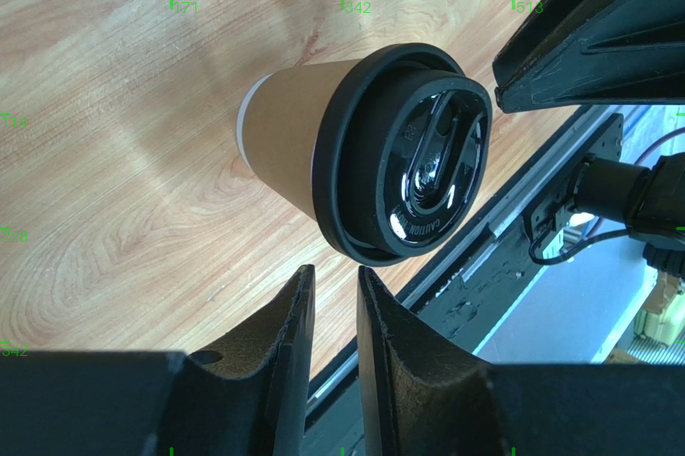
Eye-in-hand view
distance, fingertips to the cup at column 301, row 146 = 5.0 centimetres
